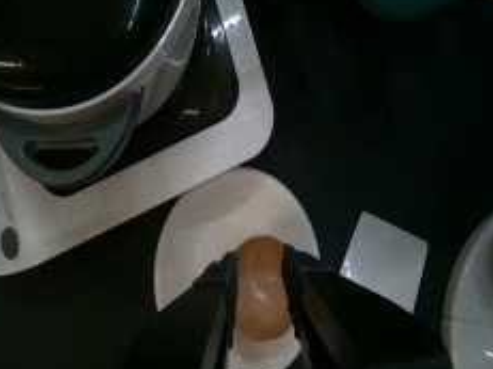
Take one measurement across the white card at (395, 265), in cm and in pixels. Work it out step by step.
Actual span ≈ 6.4 cm
Edges: (351, 243), (422, 278)
Apparent span = √((422 - 351)² + (278 - 243)²) = 79 px
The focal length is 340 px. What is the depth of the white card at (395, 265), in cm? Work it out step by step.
Depth = focal length × actual span / apparent span = 340 × 6.4 / 79 = 27.5 cm
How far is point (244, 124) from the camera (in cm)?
24.0
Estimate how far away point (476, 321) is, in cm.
27.2
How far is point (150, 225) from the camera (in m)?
0.268
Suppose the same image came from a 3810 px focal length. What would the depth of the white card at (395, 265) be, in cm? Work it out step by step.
Depth = focal length × actual span / apparent span = 3810 × 6.4 / 79 = 308.7 cm
